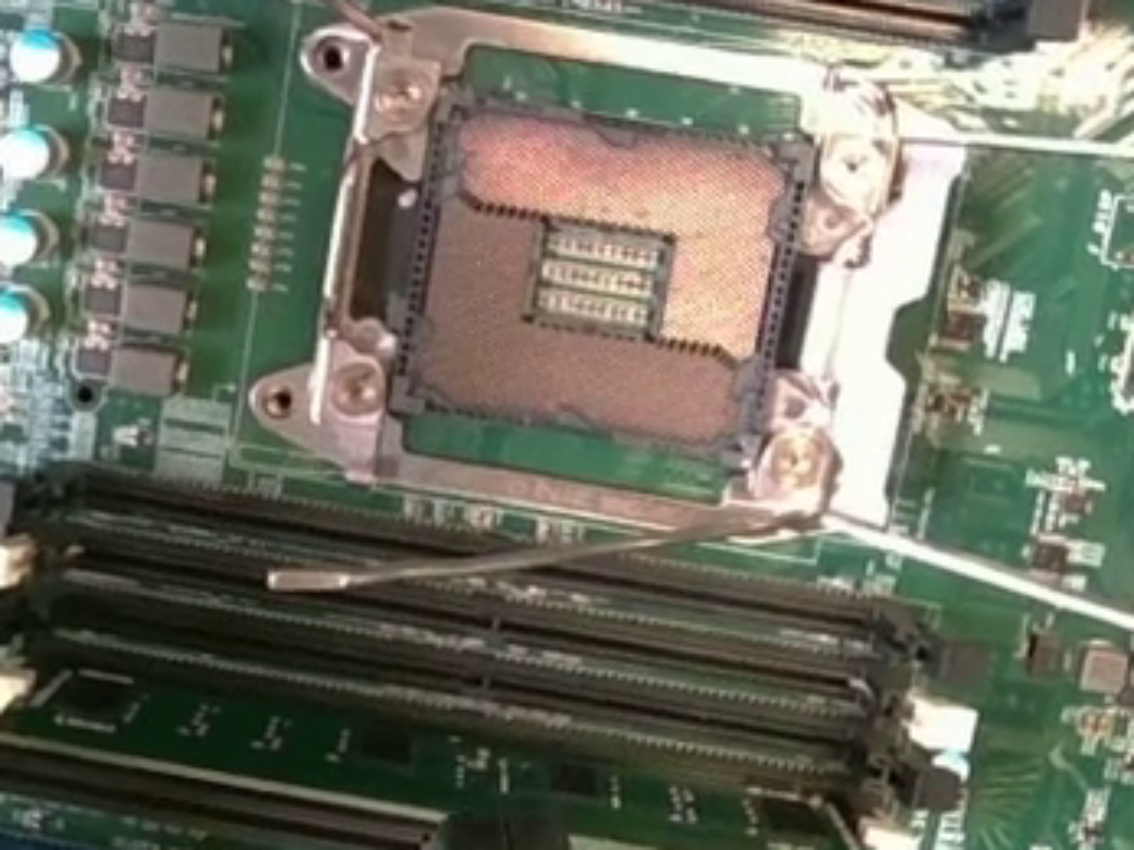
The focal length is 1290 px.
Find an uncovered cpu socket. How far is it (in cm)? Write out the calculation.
Position in the image: (674, 292)
Edges: (335, 236), (892, 315)
Apparent span = √((892 − 335)² + (315 − 236)²) = 563 px
True span ≈ 8.6 cm
Depth = focal length × true span / apparent span = 1290 × 8.6 / 563 = 19.7 cm
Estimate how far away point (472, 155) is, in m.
0.20
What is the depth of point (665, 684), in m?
0.21
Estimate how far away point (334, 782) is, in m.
0.19
